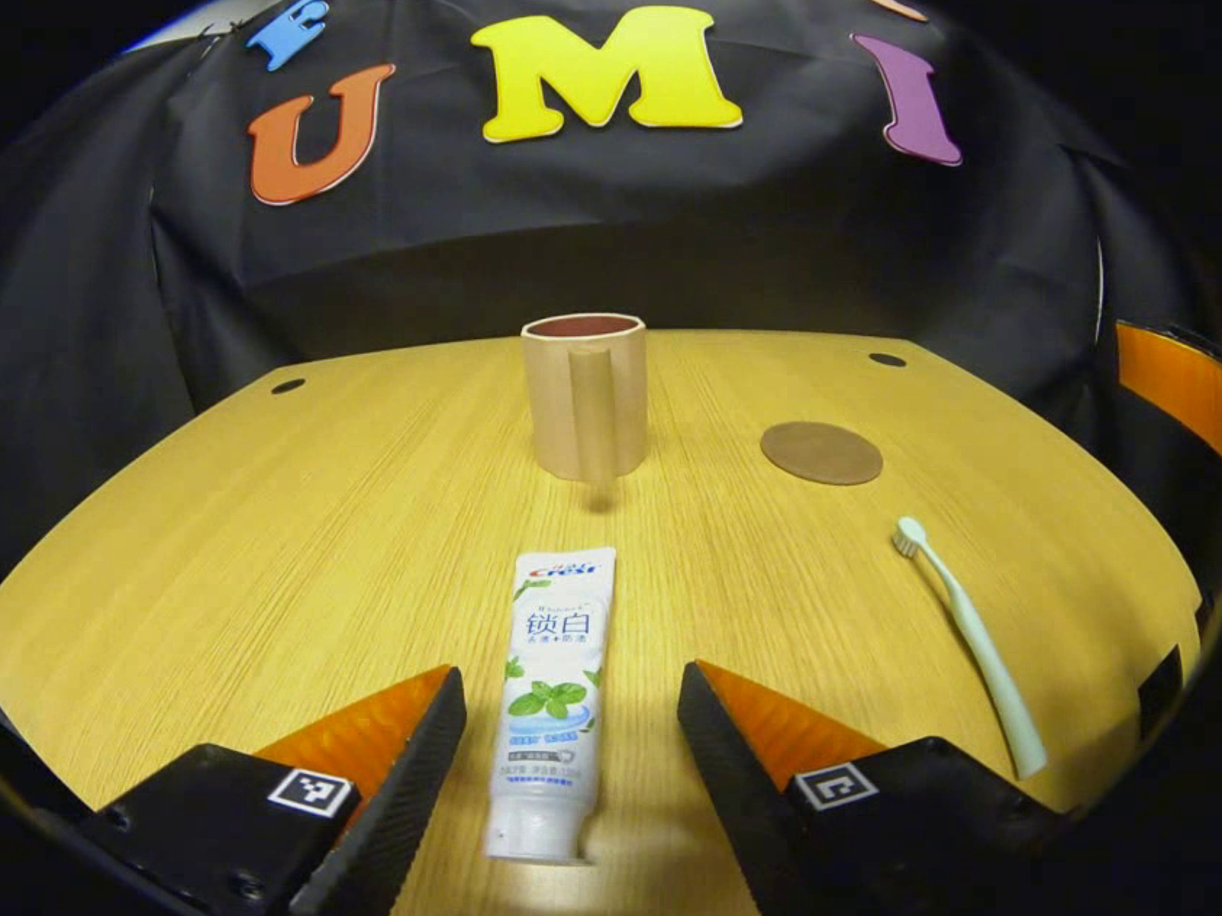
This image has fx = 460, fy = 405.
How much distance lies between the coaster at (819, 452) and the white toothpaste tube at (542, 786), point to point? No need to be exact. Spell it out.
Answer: thirty-one centimetres
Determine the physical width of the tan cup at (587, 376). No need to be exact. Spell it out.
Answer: seven centimetres
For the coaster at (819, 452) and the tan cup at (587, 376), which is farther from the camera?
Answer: the coaster
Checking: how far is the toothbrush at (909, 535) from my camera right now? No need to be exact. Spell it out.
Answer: twenty centimetres
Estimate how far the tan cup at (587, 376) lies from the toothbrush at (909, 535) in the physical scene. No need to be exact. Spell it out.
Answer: twenty centimetres
